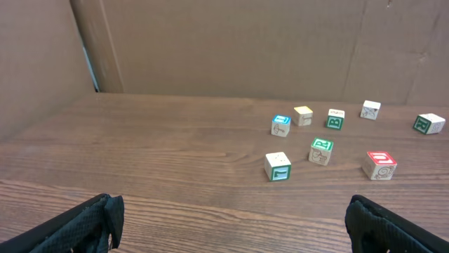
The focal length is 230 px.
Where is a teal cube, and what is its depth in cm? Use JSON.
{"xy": [322, 152], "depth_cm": 36.2}
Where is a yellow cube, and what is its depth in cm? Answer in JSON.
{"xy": [302, 115], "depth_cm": 47.3}
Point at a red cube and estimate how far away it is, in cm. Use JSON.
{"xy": [379, 165], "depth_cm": 32.6}
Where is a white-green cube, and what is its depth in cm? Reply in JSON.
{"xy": [278, 166], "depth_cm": 33.3}
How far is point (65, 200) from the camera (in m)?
0.33
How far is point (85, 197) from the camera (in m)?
0.33
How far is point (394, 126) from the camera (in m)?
0.47
